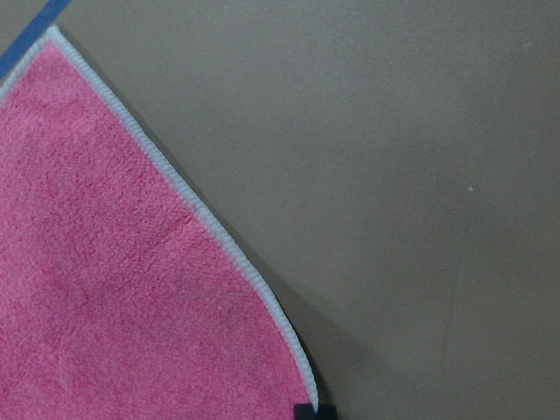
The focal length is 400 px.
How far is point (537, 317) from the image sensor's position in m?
0.15

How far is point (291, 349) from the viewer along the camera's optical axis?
0.17m

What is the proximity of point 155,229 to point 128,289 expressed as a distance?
3.2 cm

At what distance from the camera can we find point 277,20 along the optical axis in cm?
17.6

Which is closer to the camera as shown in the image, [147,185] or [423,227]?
[423,227]

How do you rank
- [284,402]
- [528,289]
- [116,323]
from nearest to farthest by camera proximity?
1. [528,289]
2. [284,402]
3. [116,323]

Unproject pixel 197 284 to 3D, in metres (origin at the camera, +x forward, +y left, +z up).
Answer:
(0.186, 0.038, -0.035)

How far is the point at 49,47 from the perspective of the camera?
20.8 centimetres

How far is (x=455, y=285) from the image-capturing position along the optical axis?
15.9 centimetres

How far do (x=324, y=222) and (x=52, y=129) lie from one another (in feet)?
0.49

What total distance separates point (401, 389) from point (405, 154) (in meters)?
0.10

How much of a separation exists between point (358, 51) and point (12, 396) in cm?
24.9

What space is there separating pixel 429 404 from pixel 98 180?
181 mm

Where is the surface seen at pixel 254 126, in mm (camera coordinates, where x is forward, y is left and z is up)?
(180, 12, 37)

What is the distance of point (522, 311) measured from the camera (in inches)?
6.03

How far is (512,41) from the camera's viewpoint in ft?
0.50

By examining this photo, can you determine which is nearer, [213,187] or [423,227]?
[423,227]

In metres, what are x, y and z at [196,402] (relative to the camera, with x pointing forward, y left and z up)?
(0.185, 0.038, -0.089)

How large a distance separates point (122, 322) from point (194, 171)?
8.1cm

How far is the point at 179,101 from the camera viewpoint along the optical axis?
0.19m

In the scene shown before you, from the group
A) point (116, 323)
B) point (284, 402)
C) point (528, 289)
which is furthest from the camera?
point (116, 323)

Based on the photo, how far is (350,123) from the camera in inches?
6.65

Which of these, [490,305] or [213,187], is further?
[213,187]
